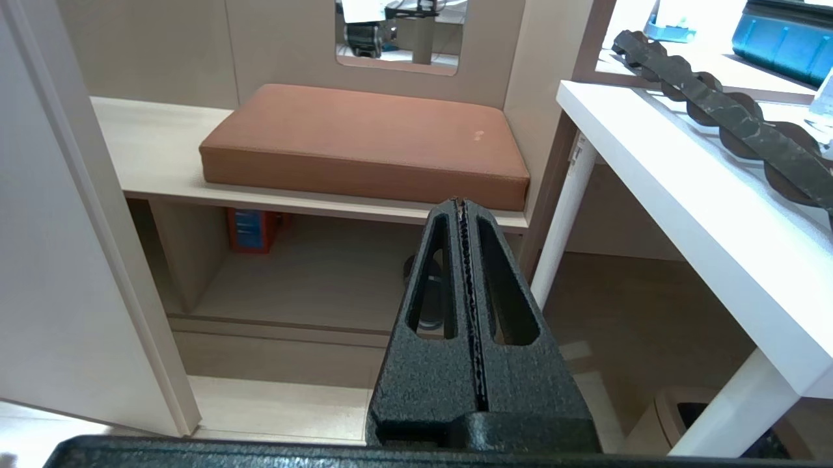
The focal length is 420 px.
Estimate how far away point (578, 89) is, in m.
0.654
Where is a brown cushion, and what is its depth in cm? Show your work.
Position in the image: (365, 139)
Endpoints: (214, 130), (523, 159)
Span in pixels = √((523 - 214)² + (159 - 130)²) = 310 px
True span ≈ 66.3 cm
Depth = focal length · true span / span in pixels = 420 · 66.3 / 310 = 89.8 cm
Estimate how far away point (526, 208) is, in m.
0.885
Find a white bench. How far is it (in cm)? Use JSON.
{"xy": [684, 194], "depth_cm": 37.8}
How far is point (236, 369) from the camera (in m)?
0.993
